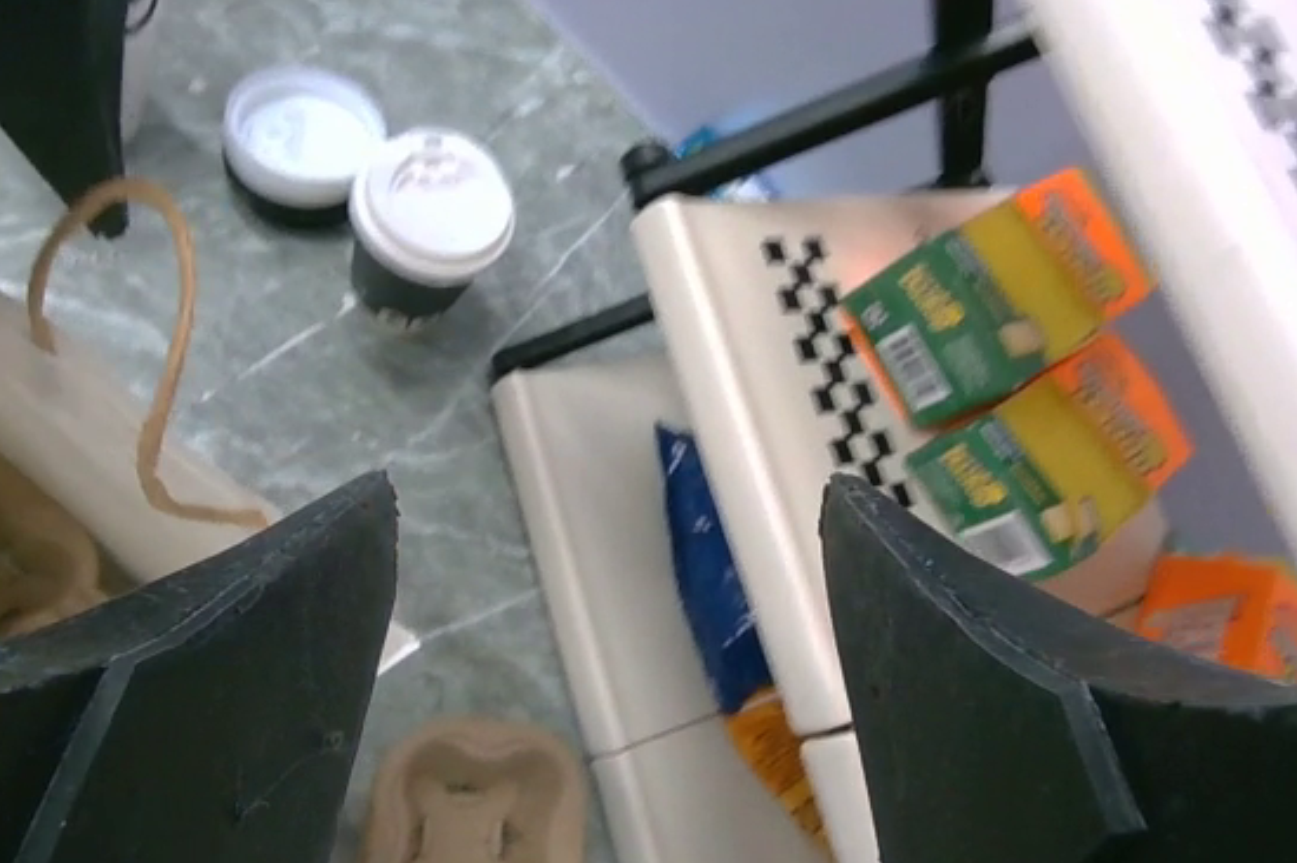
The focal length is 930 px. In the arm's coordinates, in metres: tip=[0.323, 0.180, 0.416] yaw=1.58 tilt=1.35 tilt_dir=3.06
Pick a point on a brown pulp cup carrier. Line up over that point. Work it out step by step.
Brown pulp cup carrier: at (475, 817)
Where the gripper would land: (328, 726)
Gap right in the image: about 0.079 m
Gap up in the image: about -0.042 m
Image right, in the arm's axes = (cos(yaw), sin(yaw)) = (cos(1.58), sin(1.58)) = (-0.009, 1.000)
Image up, in the arm's axes = (-sin(yaw), cos(yaw)) = (-1.000, -0.009)
Move = gap right * image right + gap up * image up = 0.079 * (-0.009, 1.000) + (-0.042) * (-1.000, -0.009) = (0.041, 0.079) m
New position = tip + move = (0.323, 0.180) + (0.041, 0.079) = (0.364, 0.259) m
Distance to move = sqrt(0.041^2 + 0.079^2) = 0.089 m
Lined up to begin with (within 0.02 m)? 0.089 >= 0.02, so no
